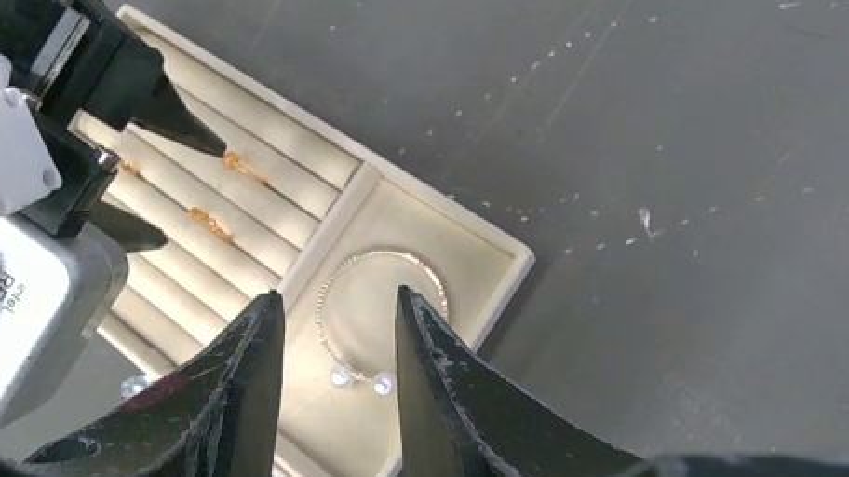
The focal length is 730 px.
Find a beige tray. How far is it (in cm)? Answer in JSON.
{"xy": [339, 200], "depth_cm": 31.8}
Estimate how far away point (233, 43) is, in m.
0.366
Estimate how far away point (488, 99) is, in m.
0.325
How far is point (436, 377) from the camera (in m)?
0.099
